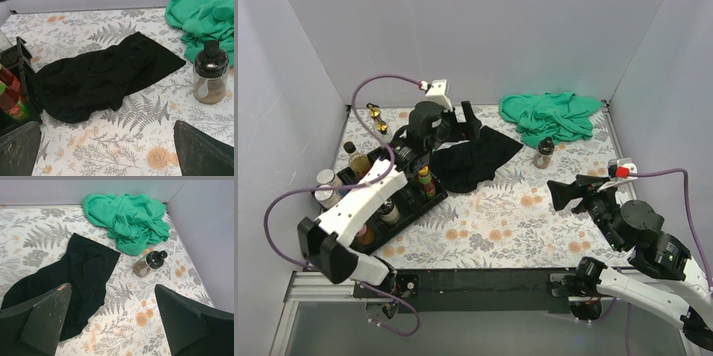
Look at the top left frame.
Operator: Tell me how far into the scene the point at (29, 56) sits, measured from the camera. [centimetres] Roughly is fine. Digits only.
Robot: 75
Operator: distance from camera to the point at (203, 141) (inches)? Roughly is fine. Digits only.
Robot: 4
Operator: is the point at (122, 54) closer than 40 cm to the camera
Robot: no
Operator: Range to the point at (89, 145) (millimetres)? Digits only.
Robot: 516
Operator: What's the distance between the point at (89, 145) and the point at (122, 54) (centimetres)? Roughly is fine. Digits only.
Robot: 23
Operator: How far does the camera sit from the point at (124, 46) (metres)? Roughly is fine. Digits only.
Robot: 0.63
